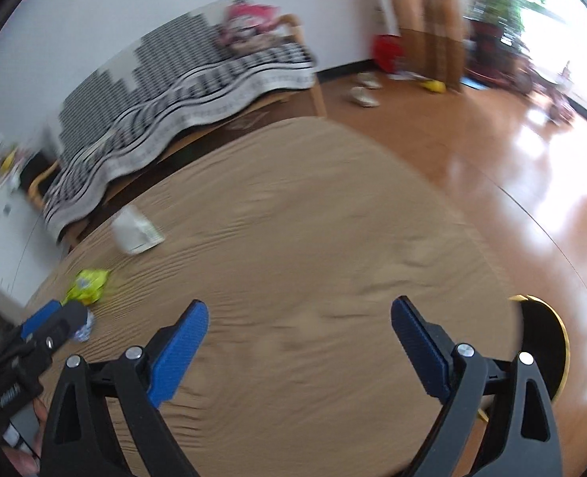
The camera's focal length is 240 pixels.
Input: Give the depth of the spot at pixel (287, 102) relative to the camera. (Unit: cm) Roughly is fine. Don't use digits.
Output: one hundred fifty-six centimetres
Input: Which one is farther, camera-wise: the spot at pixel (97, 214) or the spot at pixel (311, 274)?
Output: the spot at pixel (97, 214)
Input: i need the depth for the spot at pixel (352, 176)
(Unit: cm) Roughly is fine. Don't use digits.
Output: twenty-nine centimetres
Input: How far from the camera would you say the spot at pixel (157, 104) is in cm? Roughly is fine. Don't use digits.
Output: eighty-eight centimetres
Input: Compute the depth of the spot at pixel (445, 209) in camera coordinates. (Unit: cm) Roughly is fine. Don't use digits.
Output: twenty-three centimetres
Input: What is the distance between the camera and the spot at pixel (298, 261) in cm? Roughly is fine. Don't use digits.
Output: twenty-four centimetres
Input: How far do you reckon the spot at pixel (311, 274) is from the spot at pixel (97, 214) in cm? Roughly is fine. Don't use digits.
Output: two hundred four centimetres
